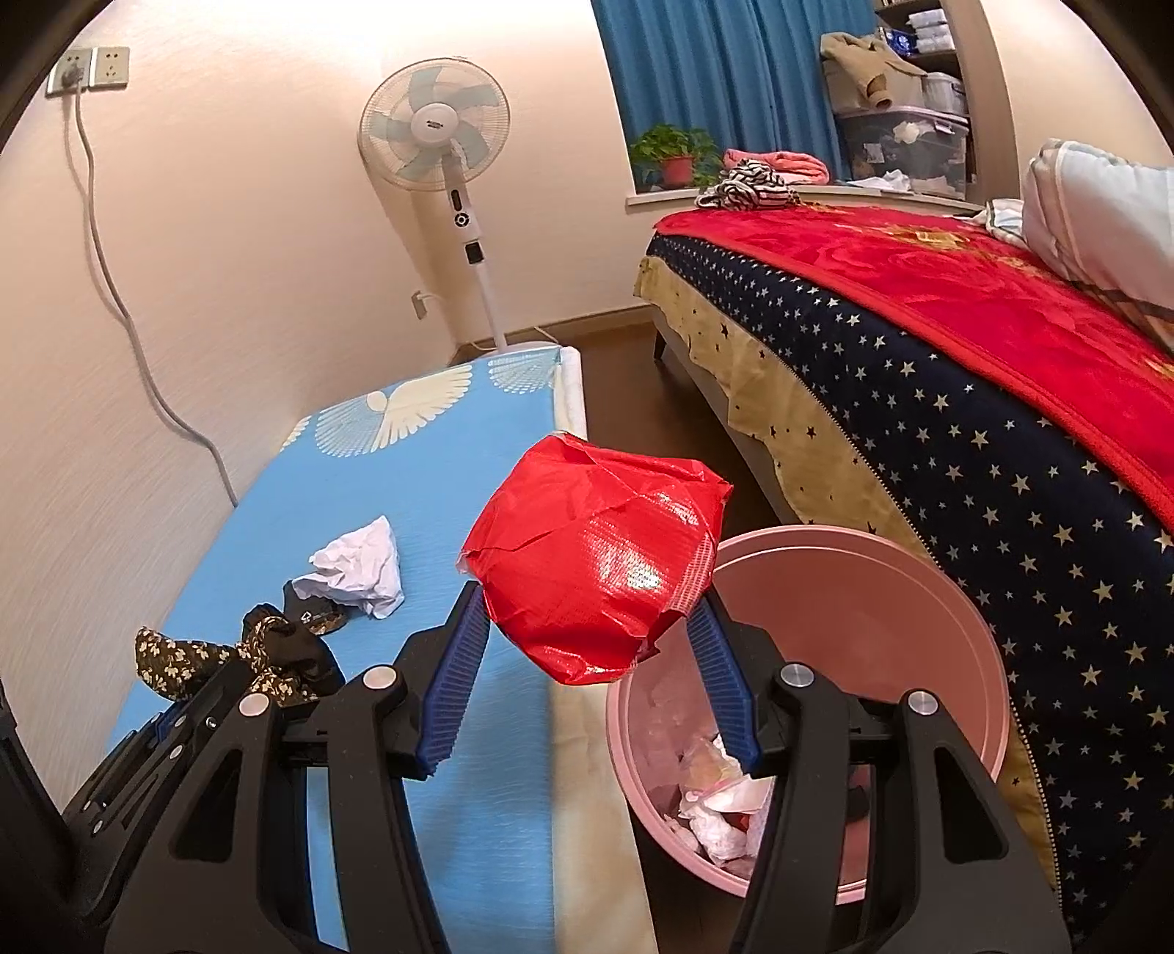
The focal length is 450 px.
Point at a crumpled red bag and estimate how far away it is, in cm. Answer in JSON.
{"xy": [595, 558], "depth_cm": 11.6}
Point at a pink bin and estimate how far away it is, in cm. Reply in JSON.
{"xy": [918, 632], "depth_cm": 24.6}
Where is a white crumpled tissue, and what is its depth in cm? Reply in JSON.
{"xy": [360, 566], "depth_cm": 30.8}
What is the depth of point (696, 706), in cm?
37.4
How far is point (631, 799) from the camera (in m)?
0.175
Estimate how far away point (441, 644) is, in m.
0.087
